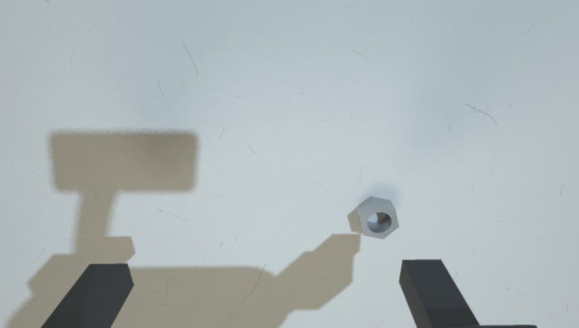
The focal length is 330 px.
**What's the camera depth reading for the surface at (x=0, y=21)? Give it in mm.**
125 millimeters.

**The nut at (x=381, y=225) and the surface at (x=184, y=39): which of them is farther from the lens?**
The nut at (x=381, y=225).

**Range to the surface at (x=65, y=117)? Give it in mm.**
139 millimeters.

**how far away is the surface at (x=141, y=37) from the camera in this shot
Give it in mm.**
126 millimeters.

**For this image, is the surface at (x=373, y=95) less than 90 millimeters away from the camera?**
No.

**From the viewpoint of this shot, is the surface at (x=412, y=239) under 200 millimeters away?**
Yes.

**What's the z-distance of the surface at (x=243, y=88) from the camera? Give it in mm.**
133 millimeters.

